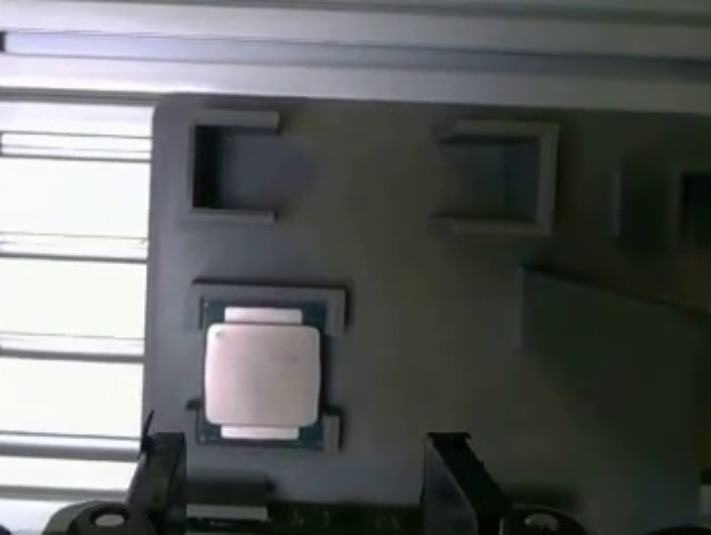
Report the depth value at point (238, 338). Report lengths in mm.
289 millimeters
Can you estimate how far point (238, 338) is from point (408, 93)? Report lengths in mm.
114 millimeters
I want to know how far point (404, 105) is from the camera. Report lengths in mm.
305 millimeters
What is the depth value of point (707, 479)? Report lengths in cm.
33.9 centimeters
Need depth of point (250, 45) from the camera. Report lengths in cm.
30.1 centimeters
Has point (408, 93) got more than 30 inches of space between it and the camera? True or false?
false
